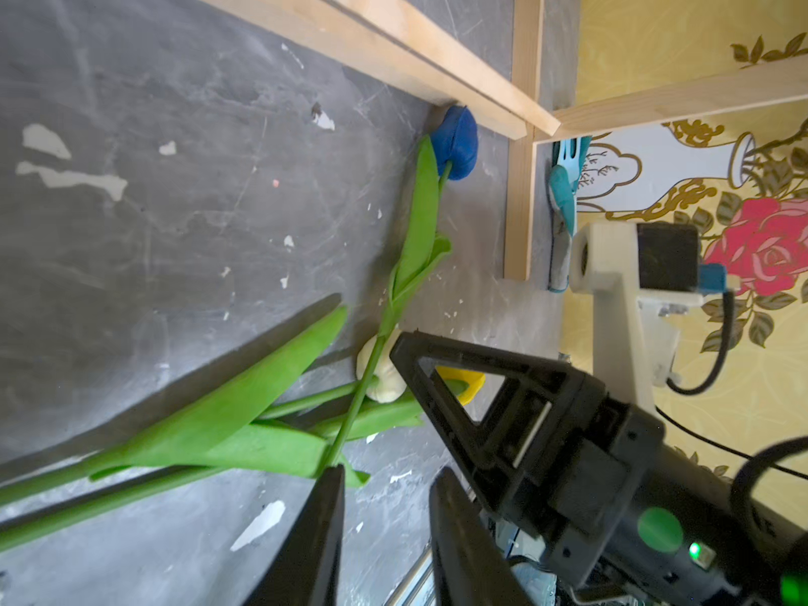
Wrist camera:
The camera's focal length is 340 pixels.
The left-right offset of the blue tulip near (455, 141) with respect to the end effector is 5 cm to the right.
The approach depth from the fingertips to the blue tulip near (455, 141) is about 17 cm.
Judging by the wrist camera, the tool tip reaches alignment with the blue tulip near (455, 141) by moving up.
